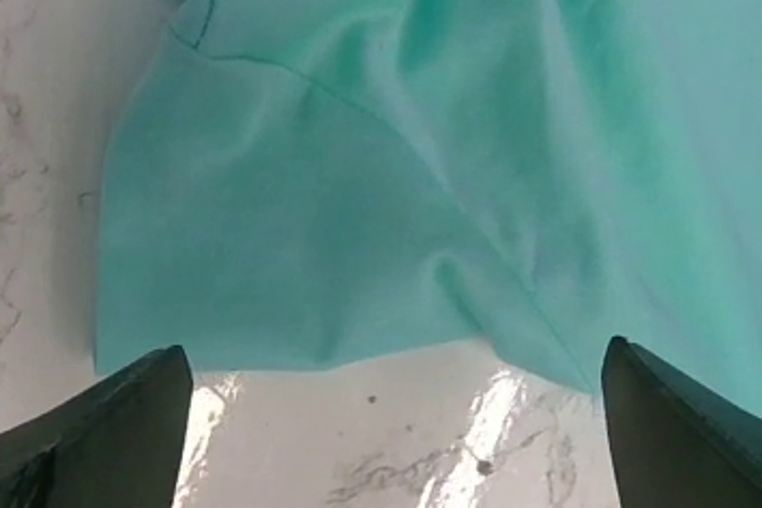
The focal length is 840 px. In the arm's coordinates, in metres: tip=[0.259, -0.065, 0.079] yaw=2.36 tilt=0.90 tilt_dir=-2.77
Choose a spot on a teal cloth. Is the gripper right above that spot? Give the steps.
Teal cloth: pixel (567, 46)
Spot straight below the gripper: (285, 325)
Gap right in the image ≈ 0.086 m
Gap up in the image ≈ 0.073 m
Image right, in the arm's axes = (cos(yaw), sin(yaw)) = (cos(2.36), sin(2.36)) = (-0.710, 0.704)
Image up, in the arm's axes = (-sin(yaw), cos(yaw)) = (-0.704, -0.710)
Move = gap right × image right + gap up × image up = 0.086 × (-0.710, 0.704) + 0.073 × (-0.704, -0.710) = (-0.112, 0.009) m
Goal = tip + move = (0.259, -0.065) + (-0.112, 0.009) = (0.147, -0.056) m
Length of the move = √((-0.112)² + 0.009²) = 0.112 m
Lined up (within 0.02 m)? 0.112 ≥ 0.02, so no
